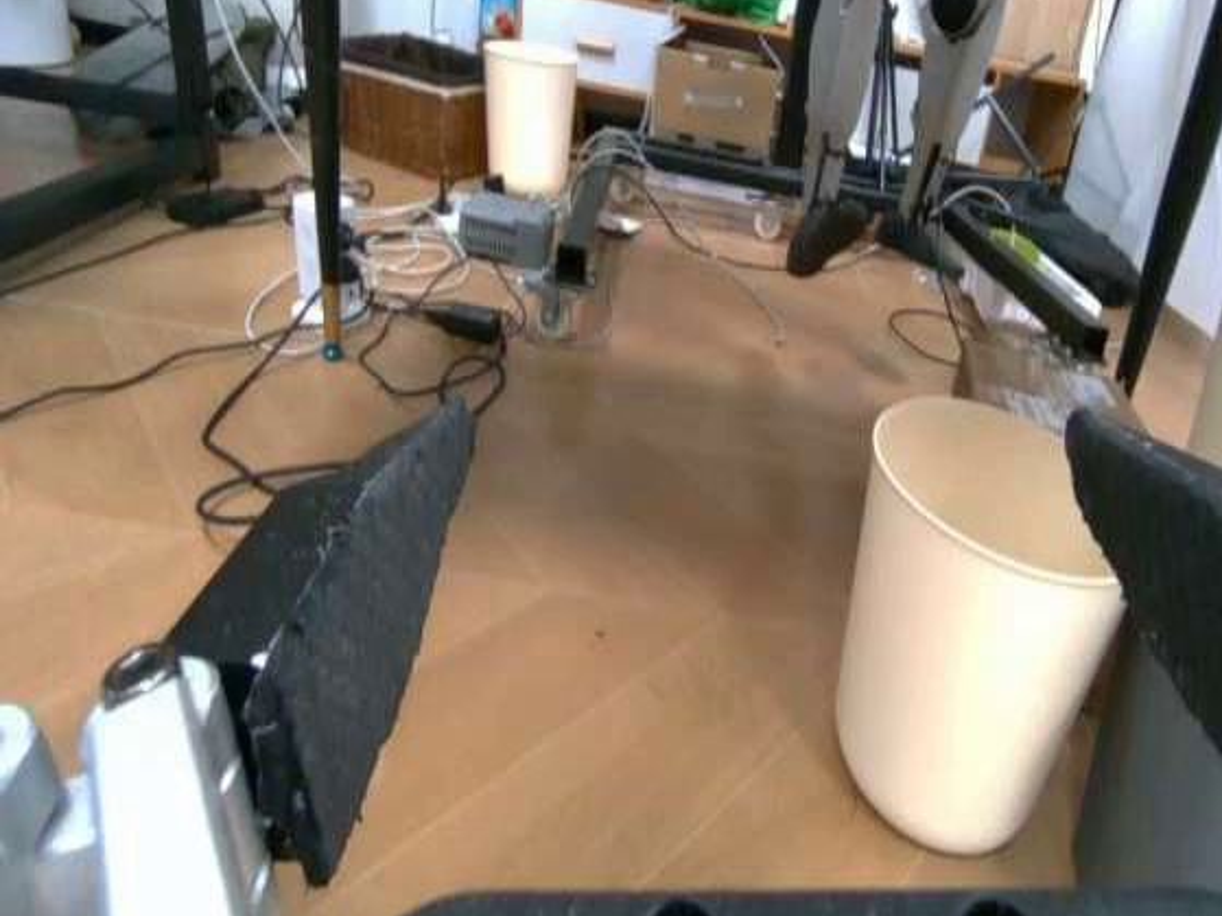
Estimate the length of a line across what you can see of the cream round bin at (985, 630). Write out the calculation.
Real size ≈ 19.3 cm
Endpoints: (851, 611), (1104, 647)
Size in pixels = √((1104 − 851)² + (647 − 611)²) = 256 px
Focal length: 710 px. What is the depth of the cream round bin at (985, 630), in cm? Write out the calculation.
Distance from the camera = focal length × real size ÷ size in pixels = 710 × 19.3 ÷ 256 = 53.5 cm
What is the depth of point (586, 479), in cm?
96.8
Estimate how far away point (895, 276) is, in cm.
186.5
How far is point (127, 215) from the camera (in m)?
1.381
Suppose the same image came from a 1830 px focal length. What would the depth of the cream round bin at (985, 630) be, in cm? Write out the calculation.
Distance from the camera = focal length × real size ÷ size in pixels = 1830 × 19.3 ÷ 256 = 138.0 cm
